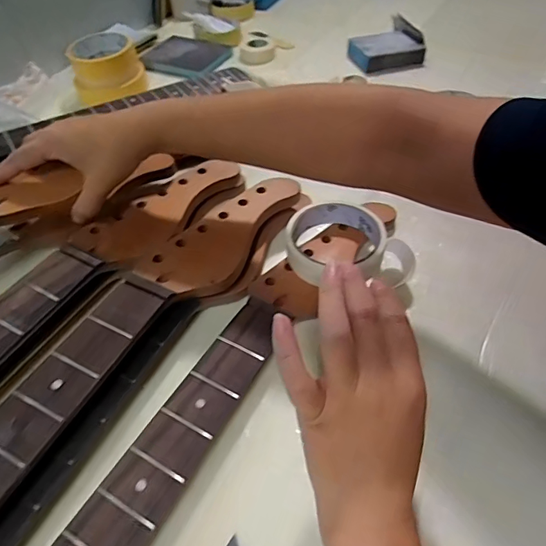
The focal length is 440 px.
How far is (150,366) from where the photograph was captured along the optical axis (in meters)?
0.333

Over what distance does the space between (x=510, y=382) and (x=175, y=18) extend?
0.825 meters

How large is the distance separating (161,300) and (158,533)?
0.153 meters

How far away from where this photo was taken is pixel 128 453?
11.43 inches

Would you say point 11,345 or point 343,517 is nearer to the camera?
point 343,517

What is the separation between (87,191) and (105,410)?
0.176 metres

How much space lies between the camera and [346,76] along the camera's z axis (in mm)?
622

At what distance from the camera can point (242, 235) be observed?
395 mm

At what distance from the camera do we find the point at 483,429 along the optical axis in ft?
1.033

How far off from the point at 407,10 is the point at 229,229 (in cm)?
71.1

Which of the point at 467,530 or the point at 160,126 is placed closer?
the point at 467,530

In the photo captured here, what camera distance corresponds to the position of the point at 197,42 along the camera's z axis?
0.719 m

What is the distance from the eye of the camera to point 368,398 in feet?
0.750

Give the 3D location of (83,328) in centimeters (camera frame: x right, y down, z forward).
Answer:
(-13.6, 4.0, 32.2)

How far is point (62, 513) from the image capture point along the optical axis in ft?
0.883

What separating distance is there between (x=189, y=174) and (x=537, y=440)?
0.379 m

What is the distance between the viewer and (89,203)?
0.374 m

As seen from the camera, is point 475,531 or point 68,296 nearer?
point 475,531

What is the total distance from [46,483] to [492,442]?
0.299 metres

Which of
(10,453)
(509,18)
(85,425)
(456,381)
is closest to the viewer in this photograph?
(10,453)

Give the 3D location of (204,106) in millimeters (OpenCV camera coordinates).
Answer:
(-52, -128, 340)

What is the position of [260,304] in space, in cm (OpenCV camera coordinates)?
(-1.0, 2.6, 36.2)

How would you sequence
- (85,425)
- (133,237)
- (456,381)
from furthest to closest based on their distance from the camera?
(133,237)
(456,381)
(85,425)
